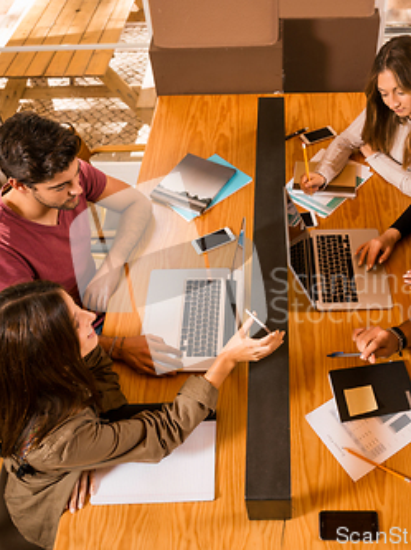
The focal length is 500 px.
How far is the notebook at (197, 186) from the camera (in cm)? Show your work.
Opposite edges: (150, 196), (234, 170)
Actual span parallel to the image plane ≈ 34.4 cm
Span in the image = √((234 - 150)² + (196 - 170)²) = 88 px
Distance from the camera = focal length · actual span / span in the image = 500 · 34.4 / 88 = 195.5 cm
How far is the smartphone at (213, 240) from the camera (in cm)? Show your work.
Opposite edges: (194, 248), (232, 233)
Actual span parallel to the image plane ≈ 14.7 cm
Span in the image = √((232 - 194)² + (248 - 233)²) = 41 px
Distance from the camera = focal length · actual span / span in the image = 500 · 14.7 / 41 = 179.3 cm
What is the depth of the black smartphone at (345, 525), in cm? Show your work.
Opposite edges: (319, 525), (378, 525)
Actual span parallel to the image plane ≈ 13.8 cm
Span in the image = 378 - 319 = 59 px
Distance from the camera = focal length · actual span / span in the image = 500 · 13.8 / 59 = 116.9 cm
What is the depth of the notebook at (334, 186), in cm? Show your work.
Opposite edges: (293, 178), (356, 179)
Actual span parallel to the image plane ≈ 24.9 cm
Span in the image = √((356 - 293)² + (179 - 178)²) = 63 px
Distance from the camera = focal length · actual span / span in the image = 500 · 24.9 / 63 = 197.6 cm
